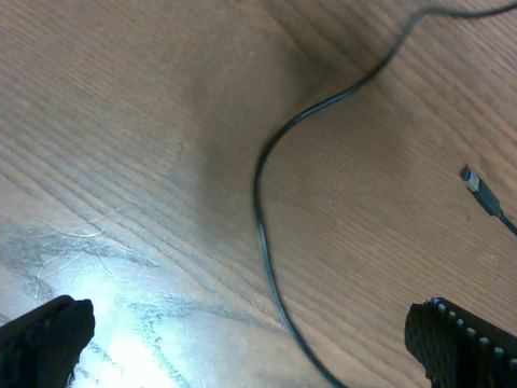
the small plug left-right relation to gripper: Right.
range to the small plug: 27.7 centimeters.
